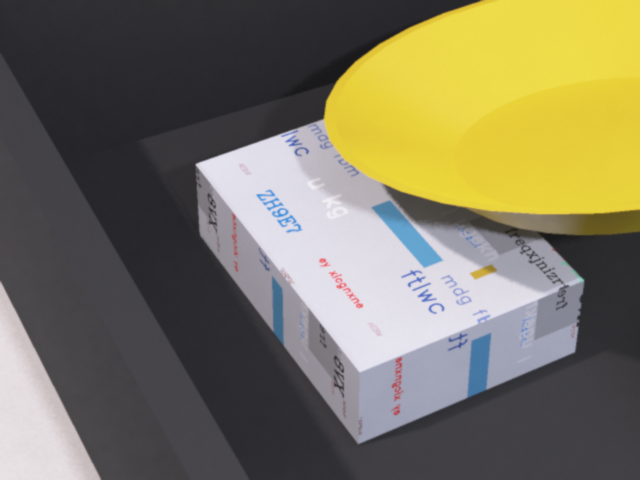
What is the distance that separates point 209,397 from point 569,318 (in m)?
0.100

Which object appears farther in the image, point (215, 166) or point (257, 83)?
point (257, 83)

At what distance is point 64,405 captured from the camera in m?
0.504

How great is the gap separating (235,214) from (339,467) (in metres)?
0.079

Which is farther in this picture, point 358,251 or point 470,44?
point 470,44

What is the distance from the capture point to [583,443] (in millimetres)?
492

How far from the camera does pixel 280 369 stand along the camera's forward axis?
512mm

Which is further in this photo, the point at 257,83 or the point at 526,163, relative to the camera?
the point at 257,83

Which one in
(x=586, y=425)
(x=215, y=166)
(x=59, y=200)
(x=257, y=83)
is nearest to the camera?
(x=59, y=200)

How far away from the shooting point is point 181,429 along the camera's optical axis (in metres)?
0.399

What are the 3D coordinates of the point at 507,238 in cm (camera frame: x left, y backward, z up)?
(-5.1, -50.8, 0.0)

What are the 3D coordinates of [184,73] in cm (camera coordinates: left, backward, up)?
(4.2, -57.6, 5.1)

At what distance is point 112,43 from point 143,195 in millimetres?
47

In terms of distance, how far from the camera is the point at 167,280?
0.538 m

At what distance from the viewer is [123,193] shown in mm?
566

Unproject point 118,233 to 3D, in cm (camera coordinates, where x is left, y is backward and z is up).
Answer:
(6.0, -55.3, 0.2)

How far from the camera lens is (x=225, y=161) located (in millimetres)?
532

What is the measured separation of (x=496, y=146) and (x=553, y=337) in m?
0.058

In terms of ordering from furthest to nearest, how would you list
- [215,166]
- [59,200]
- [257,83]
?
1. [257,83]
2. [215,166]
3. [59,200]

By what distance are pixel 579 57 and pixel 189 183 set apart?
0.124 meters

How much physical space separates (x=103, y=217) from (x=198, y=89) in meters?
0.054

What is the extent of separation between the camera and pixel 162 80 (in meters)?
0.574

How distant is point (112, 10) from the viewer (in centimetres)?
54.9
